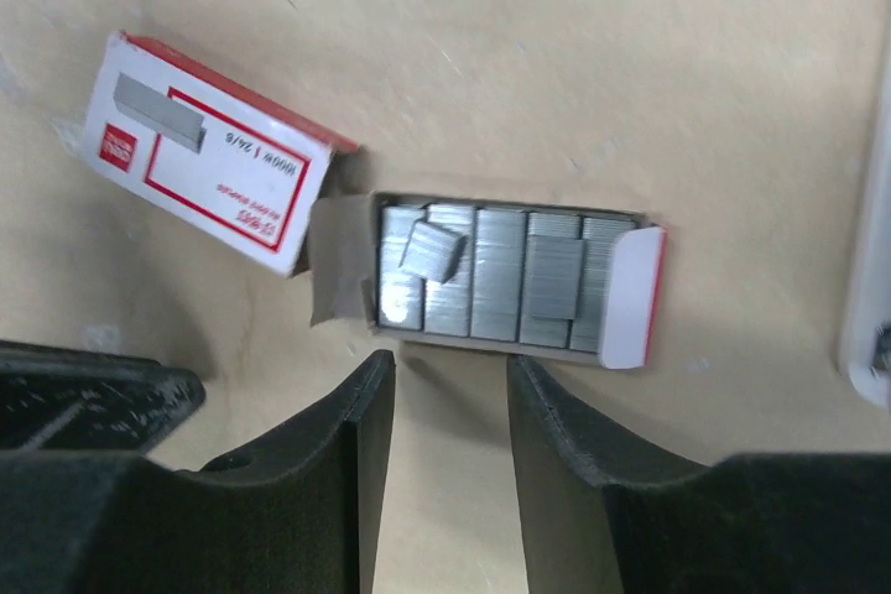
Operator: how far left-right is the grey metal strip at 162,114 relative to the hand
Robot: 7.5 cm left
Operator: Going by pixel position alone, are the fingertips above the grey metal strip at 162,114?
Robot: no
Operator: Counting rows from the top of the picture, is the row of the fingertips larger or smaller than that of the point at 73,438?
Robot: smaller
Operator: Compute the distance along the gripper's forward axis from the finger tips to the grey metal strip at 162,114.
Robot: 4.4 cm
